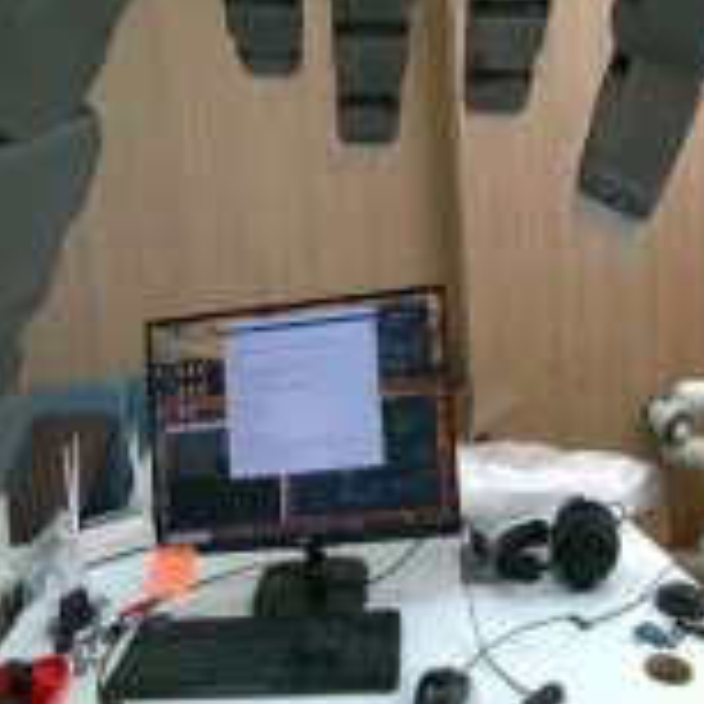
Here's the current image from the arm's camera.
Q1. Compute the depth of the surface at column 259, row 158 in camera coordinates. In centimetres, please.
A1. 263.8

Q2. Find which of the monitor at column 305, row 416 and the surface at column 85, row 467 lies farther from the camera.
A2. surface at column 85, row 467

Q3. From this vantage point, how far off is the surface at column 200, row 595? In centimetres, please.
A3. 114.6

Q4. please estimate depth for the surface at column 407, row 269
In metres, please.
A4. 2.713

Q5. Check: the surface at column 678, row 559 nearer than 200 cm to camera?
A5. Nope.

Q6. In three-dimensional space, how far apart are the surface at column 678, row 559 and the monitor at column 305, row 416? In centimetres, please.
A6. 205.6

